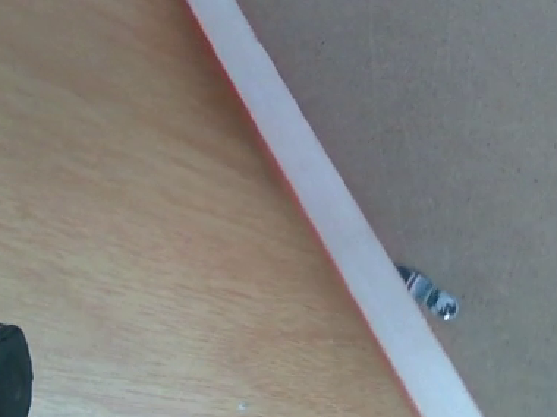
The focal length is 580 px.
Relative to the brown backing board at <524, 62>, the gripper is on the left.
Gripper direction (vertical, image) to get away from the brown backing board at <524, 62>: down.
